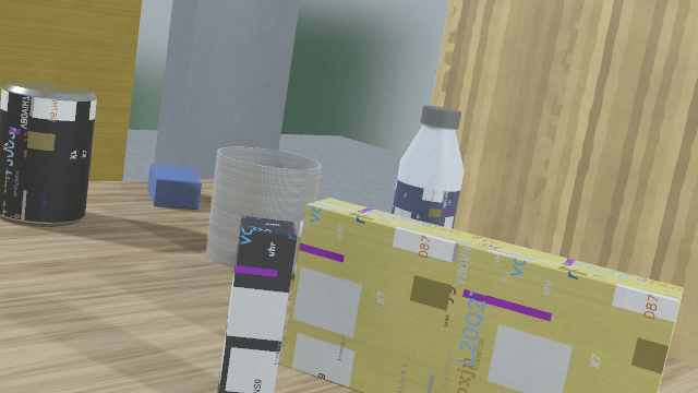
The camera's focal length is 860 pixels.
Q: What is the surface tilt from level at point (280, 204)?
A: ~89°.
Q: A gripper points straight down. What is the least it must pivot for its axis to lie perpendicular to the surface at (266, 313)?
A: ~90°.
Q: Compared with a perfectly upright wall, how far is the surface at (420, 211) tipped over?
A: ~0°.
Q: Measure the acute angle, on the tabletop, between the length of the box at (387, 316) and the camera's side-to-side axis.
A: ~25°.
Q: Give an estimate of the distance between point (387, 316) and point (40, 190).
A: ~13.9 in.
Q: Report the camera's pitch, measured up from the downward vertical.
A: ~79°.
